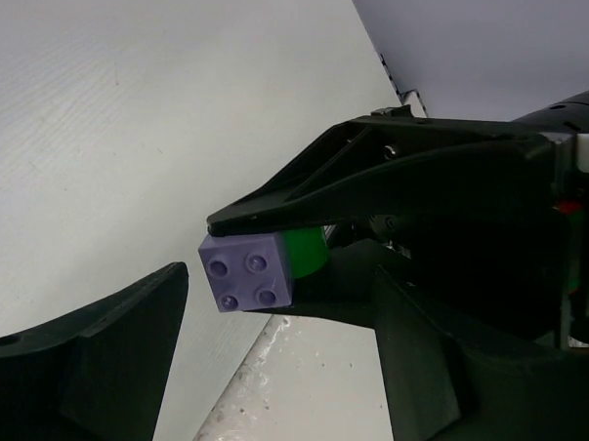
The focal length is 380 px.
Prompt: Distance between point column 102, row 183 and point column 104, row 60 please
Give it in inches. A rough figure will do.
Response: 4 inches.

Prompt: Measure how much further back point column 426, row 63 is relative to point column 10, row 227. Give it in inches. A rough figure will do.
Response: 14 inches.

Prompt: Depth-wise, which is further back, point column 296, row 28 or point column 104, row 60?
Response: Point column 296, row 28.

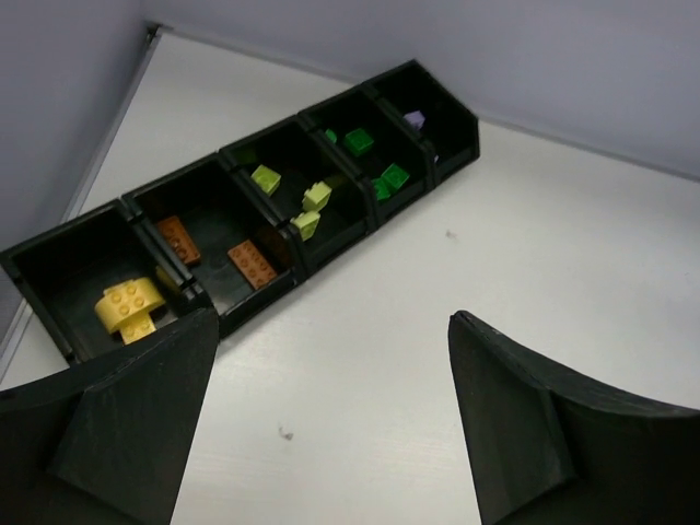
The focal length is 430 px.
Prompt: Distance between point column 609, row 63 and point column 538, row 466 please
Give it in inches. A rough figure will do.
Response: 31 inches.

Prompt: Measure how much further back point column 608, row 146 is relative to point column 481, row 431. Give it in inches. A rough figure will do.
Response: 28 inches.

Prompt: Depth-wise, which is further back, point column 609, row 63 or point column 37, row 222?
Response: Point column 609, row 63.

